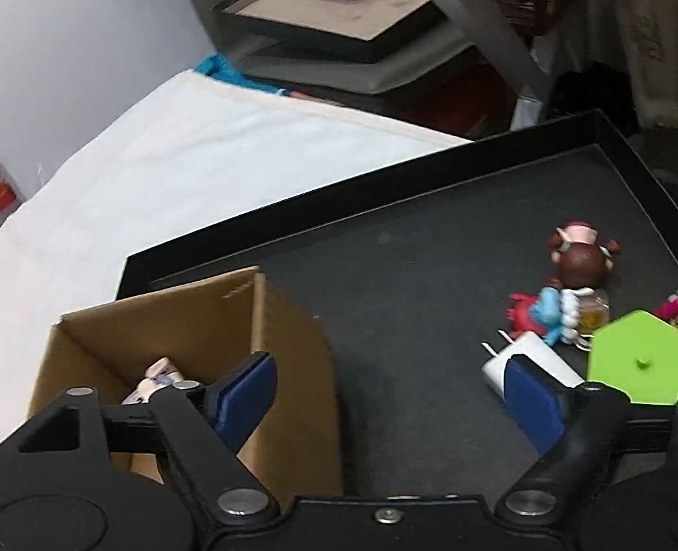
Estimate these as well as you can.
**What's the distance from my viewpoint to the spot at (303, 39)?**
24.5 in

**Checking: how far is the spot at (303, 39) from the spot at (75, 83)?**
45.3 in

**Does the gap between the lens and the spot at (220, 119) exceed 40 in? Return a boolean.**
false

**I want to know how far the spot at (282, 225) is from the camera.**
14.9 in

**Is the spot at (518, 259) less than 15 in from the camera? Return a boolean.**
true

**What's the distance between the spot at (239, 206) and the spot at (220, 119)?**
7.5 in

**Report the point-to-point distance between the spot at (282, 225) and the spot at (518, 259).**
7.1 in

**What depth does the camera see the spot at (75, 83) at?**
53.5 in

